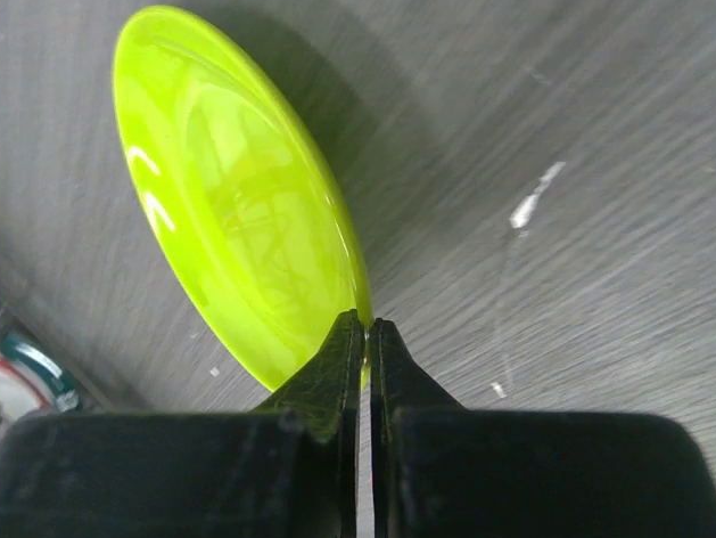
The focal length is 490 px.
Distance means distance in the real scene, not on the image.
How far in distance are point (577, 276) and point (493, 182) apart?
4.2 centimetres

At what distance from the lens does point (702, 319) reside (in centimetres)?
14.6

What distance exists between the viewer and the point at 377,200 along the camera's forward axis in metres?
0.181

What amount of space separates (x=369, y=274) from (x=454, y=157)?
0.065m

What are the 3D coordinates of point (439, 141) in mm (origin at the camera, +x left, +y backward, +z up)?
(-26, -157, 41)

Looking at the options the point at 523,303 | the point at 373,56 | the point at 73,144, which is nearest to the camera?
the point at 373,56

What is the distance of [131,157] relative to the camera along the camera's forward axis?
20.7 centimetres

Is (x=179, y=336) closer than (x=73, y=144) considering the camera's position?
No

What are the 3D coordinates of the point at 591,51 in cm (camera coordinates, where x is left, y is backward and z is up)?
(-6.0, -12.3, 5.6)

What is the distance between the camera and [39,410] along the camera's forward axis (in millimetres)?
407

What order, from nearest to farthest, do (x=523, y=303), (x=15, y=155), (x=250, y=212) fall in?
(x=523, y=303)
(x=250, y=212)
(x=15, y=155)

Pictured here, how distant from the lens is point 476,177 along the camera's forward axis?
0.157 metres

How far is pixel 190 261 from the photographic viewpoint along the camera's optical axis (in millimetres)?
224

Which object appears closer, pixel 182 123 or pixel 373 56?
pixel 373 56

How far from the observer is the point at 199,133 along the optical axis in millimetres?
191

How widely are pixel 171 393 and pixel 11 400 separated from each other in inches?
5.69

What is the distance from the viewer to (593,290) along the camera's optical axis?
0.158 metres

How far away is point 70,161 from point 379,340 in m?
0.225

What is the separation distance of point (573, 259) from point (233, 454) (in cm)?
14.7

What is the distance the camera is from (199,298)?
0.749 ft

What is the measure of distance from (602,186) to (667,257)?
0.029 meters

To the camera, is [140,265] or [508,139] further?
[140,265]

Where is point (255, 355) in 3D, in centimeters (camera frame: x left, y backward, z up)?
(4.5, -22.1, -3.8)
